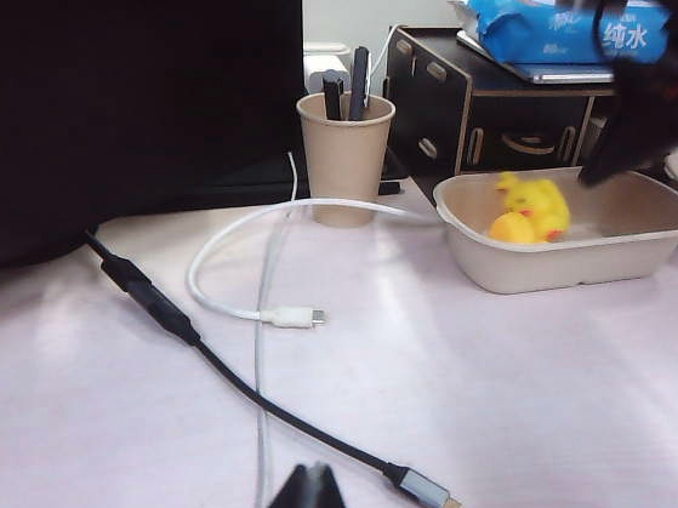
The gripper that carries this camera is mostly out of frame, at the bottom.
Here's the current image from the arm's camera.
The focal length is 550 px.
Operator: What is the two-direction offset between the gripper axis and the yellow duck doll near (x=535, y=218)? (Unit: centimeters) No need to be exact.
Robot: 13 right, 9 down
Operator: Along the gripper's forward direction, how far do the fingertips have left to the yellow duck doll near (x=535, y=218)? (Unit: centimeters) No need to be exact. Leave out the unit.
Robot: 31
